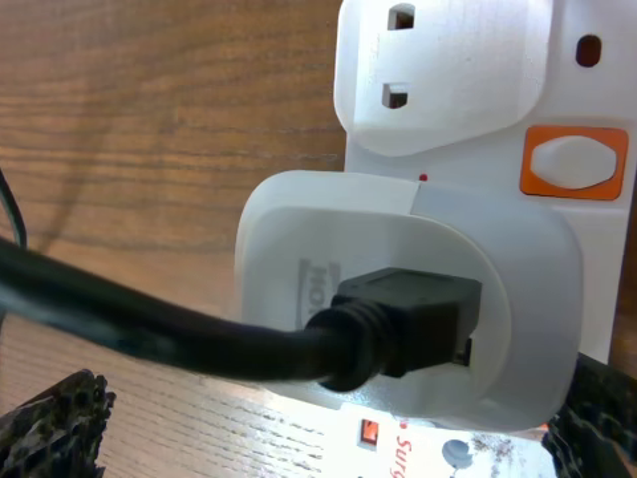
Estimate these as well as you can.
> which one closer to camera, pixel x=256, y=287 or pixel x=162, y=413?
pixel x=256, y=287
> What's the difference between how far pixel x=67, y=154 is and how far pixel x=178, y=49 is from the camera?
2.8 centimeters
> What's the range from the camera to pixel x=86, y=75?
18.1 centimeters
